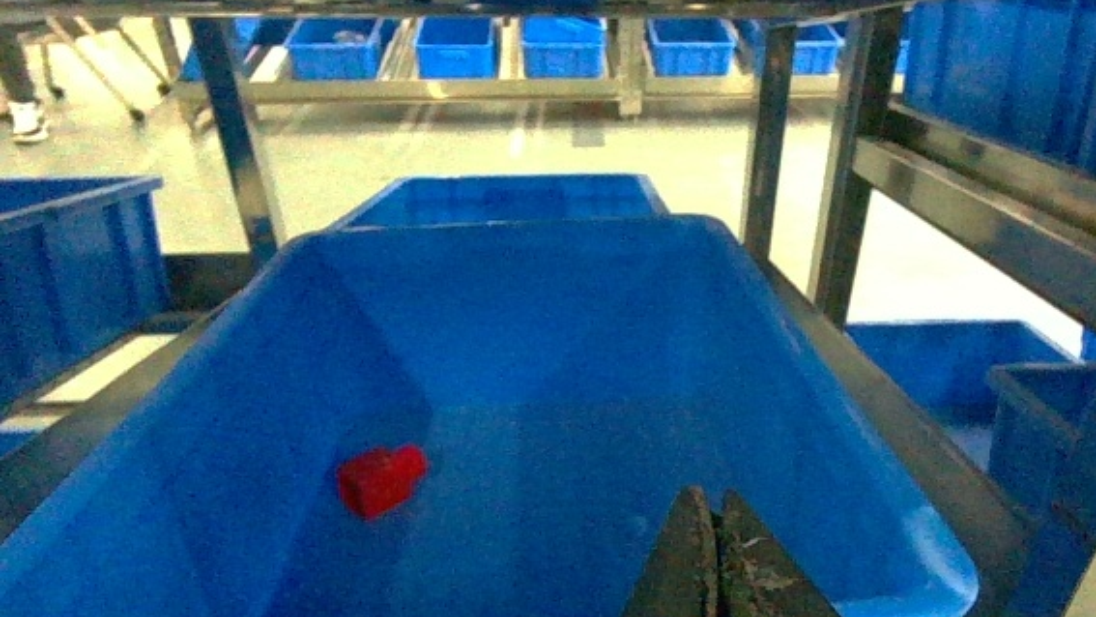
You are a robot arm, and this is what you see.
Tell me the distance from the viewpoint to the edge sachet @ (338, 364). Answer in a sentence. I don't see any edge sachet in this image.
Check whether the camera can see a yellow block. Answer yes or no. no
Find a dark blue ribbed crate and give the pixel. (832, 455)
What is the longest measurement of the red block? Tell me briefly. Looks like 0.064 meters.
